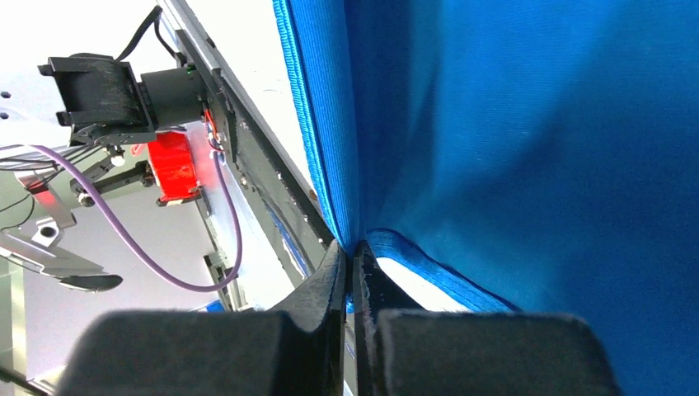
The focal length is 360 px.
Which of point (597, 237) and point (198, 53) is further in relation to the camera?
point (198, 53)

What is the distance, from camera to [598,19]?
0.074m

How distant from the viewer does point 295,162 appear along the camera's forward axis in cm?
26.1

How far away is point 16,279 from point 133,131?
245.7 cm

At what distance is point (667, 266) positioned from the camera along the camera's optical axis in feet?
0.262

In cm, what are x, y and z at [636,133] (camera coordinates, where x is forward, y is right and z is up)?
(7.6, 6.1, 1.5)

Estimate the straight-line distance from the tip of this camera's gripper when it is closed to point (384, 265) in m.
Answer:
0.037

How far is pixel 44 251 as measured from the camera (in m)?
0.773

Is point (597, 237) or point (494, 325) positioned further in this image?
point (597, 237)

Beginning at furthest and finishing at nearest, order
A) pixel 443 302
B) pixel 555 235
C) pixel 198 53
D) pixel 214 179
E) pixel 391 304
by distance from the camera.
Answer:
1. pixel 214 179
2. pixel 198 53
3. pixel 443 302
4. pixel 555 235
5. pixel 391 304

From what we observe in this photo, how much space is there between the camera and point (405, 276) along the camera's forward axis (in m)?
0.174

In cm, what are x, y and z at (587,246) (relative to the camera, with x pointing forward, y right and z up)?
(9.4, 6.2, -1.2)

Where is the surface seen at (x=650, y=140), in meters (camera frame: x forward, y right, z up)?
(0.074, 0.063, 0.013)

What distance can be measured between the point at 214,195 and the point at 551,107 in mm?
689

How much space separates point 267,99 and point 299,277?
16.3 cm

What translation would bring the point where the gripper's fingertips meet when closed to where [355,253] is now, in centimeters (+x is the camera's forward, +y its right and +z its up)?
(-2.7, 0.2, 0.1)

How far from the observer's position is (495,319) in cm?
3.3

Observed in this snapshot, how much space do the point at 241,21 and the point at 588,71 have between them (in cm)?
25.2

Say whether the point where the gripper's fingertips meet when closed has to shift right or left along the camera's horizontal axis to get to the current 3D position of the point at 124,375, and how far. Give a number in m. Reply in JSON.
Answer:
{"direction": "left", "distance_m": 0.018}

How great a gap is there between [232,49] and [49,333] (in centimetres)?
253.6

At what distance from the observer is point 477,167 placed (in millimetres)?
114

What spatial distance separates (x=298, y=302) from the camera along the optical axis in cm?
8.1

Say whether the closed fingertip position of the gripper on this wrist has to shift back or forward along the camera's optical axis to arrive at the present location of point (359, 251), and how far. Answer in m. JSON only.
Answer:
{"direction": "back", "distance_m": 0.025}

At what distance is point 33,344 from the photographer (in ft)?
6.538

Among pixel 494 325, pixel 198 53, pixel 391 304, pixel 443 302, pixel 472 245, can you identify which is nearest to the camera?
pixel 494 325

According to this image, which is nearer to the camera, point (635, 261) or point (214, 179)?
point (635, 261)
